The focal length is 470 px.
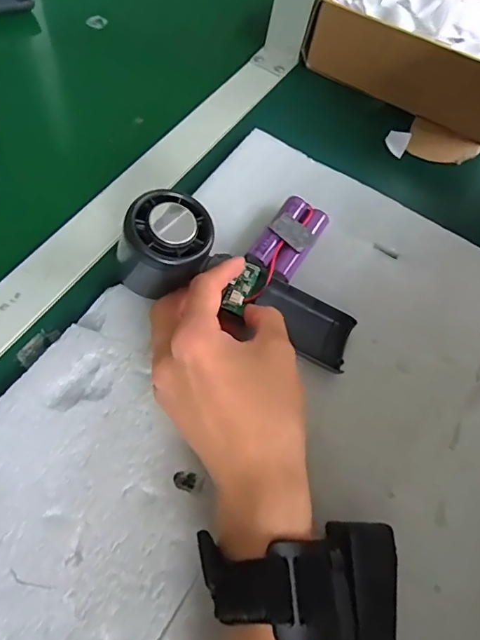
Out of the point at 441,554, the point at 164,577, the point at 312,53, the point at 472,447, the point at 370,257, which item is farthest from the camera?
the point at 312,53

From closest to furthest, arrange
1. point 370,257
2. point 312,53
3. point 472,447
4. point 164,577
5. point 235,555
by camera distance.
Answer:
1. point 235,555
2. point 164,577
3. point 472,447
4. point 370,257
5. point 312,53

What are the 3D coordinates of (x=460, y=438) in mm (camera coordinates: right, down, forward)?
(133, 69, 311)

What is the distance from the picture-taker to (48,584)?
0.24m

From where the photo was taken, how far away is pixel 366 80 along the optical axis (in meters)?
0.43

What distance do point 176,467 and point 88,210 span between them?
20.0cm

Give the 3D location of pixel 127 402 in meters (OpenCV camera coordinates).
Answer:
(-0.068, 0.048, 0.288)

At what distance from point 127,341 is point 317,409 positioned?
4.93 inches

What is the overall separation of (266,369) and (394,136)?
300 mm

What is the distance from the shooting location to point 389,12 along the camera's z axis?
1.360ft

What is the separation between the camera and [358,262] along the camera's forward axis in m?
0.36

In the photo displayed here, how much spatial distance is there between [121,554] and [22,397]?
10.2cm

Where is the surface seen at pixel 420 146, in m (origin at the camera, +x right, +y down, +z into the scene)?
(0.167, -0.162, 0.427)

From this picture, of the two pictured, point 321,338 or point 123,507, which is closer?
point 123,507

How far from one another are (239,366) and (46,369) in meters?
0.13

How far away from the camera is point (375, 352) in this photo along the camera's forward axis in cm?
32.7

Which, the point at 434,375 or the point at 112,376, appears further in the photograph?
the point at 434,375

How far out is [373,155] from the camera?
0.42 m

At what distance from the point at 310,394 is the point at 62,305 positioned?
0.17 meters

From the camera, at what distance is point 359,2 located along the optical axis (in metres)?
0.41

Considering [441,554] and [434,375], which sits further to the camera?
[434,375]

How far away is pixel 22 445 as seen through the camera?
0.26m

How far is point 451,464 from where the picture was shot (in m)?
0.30
